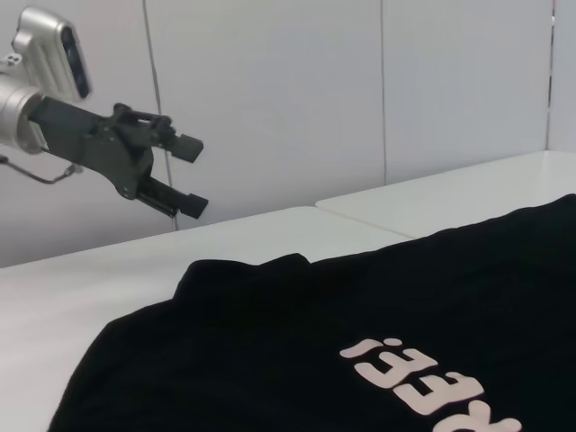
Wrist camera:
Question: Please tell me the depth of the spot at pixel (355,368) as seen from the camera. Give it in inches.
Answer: It's roughly 15.6 inches from the lens.

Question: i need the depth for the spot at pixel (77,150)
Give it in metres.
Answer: I'd estimate 0.534 metres.

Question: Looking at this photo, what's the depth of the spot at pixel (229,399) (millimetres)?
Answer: Approximately 368 millimetres.

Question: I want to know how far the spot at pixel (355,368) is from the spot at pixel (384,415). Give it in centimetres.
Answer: I'd say 5.9 centimetres.

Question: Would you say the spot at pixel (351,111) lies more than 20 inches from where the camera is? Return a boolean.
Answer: true

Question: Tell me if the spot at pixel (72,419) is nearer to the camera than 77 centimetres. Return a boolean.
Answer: true

